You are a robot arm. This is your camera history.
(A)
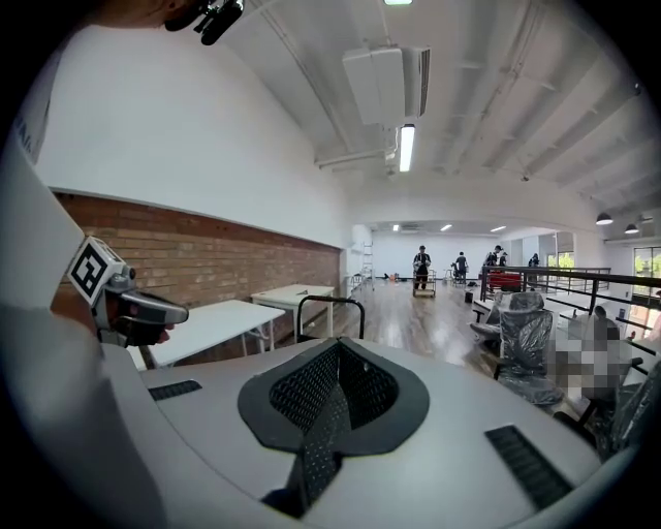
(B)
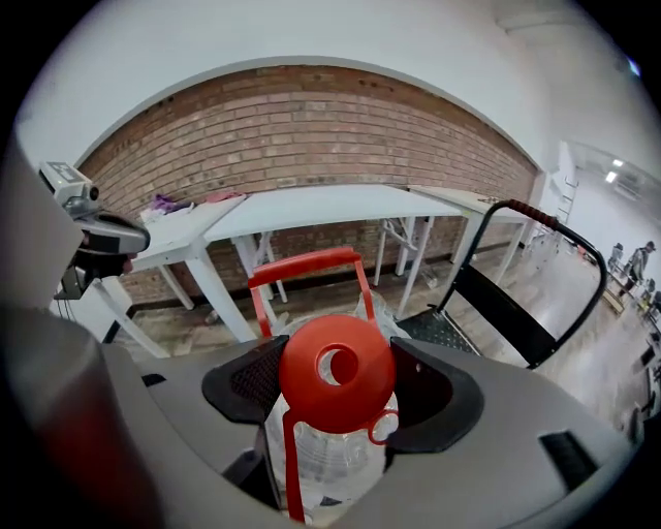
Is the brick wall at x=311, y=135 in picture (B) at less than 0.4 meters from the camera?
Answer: no
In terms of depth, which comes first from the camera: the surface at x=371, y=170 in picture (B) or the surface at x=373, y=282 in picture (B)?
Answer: The surface at x=371, y=170 in picture (B) is nearer the lens.
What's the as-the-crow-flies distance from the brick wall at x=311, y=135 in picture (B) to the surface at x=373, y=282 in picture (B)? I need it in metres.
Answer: I'd say 1.08 meters.
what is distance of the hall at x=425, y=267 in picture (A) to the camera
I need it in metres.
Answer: The camera is 4.23 meters from the hall at x=425, y=267 in picture (A).
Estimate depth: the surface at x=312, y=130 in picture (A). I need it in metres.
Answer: Roughly 1.96 meters from the viewpoint.
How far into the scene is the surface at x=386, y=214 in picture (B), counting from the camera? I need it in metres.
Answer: 0.40 meters or so.
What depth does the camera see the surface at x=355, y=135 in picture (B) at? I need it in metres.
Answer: About 0.73 meters.
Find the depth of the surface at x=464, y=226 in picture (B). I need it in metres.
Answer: Close to 1.28 meters.
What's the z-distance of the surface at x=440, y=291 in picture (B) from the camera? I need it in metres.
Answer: It's about 1.14 meters away.
